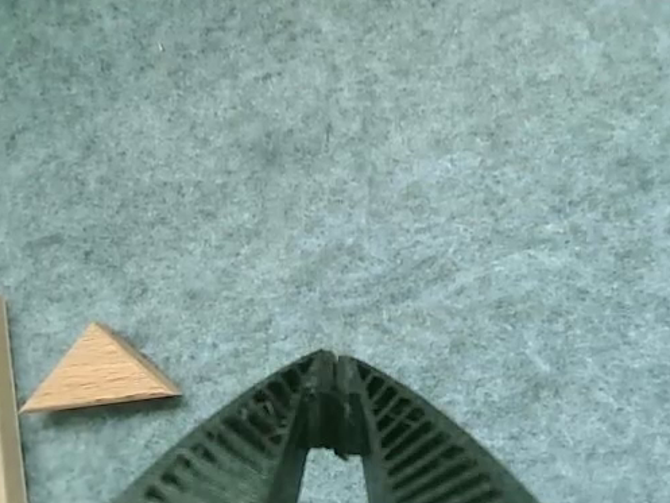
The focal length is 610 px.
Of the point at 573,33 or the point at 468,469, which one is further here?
the point at 573,33

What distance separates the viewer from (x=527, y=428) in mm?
166

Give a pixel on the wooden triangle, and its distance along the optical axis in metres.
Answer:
(97, 372), 0.184 metres

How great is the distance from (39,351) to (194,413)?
0.185 feet

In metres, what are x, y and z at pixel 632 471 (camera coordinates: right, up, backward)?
(0.080, -0.059, -0.158)

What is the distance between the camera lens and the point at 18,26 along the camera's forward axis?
236 mm

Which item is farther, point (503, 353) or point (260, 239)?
point (260, 239)

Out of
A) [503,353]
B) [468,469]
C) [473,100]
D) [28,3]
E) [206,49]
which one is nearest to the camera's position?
[468,469]

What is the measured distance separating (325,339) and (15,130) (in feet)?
0.447

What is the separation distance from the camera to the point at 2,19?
23.8 centimetres

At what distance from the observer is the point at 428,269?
0.182 m

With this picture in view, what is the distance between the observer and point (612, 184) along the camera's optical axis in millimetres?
177

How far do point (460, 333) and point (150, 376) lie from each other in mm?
91

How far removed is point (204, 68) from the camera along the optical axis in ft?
0.706

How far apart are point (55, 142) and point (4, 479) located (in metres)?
0.110

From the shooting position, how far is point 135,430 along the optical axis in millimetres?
188

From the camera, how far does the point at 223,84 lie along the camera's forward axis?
0.696ft

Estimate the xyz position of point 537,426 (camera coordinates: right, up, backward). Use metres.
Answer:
(0.056, -0.049, -0.166)
